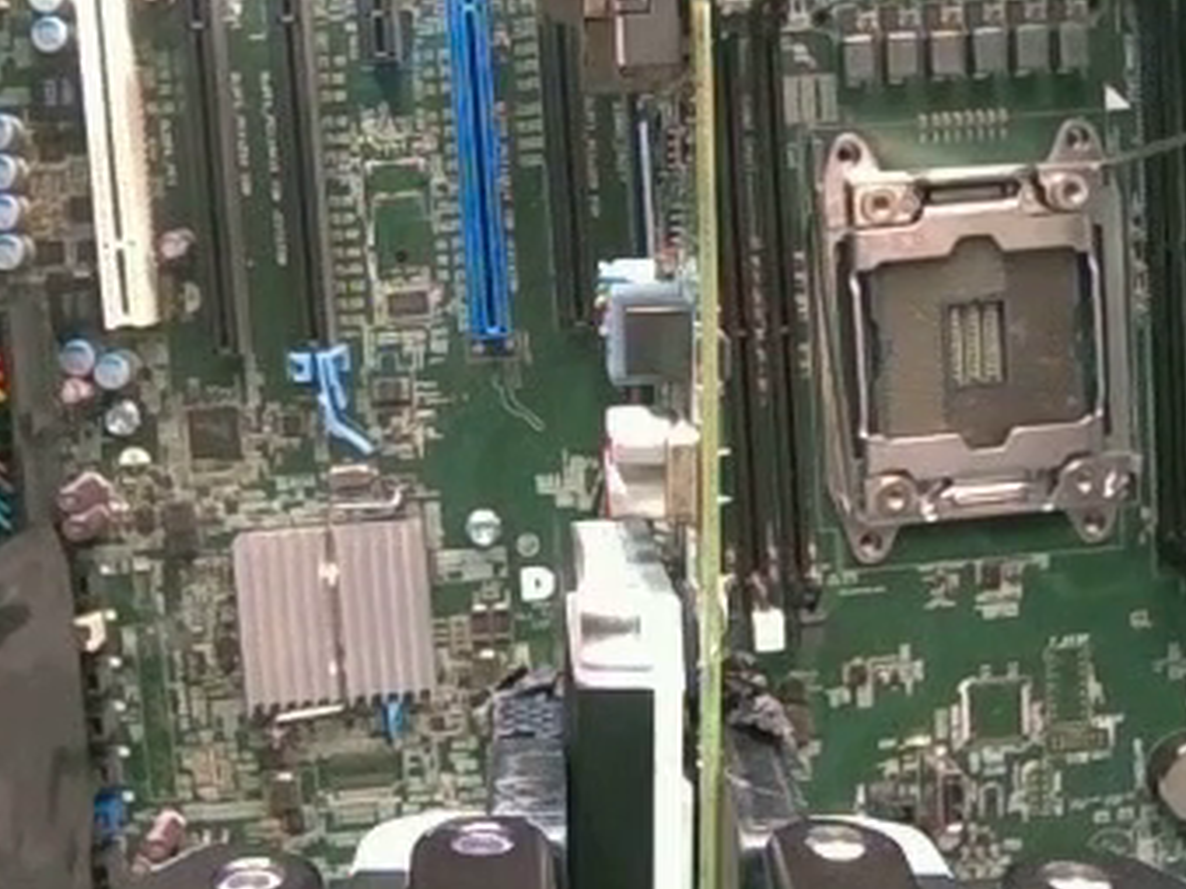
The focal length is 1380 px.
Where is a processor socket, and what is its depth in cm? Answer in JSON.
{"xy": [970, 341], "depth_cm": 33.1}
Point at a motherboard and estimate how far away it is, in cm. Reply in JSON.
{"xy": [355, 253], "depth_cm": 32.4}
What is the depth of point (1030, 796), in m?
0.34
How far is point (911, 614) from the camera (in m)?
0.34
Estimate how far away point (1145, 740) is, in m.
0.34
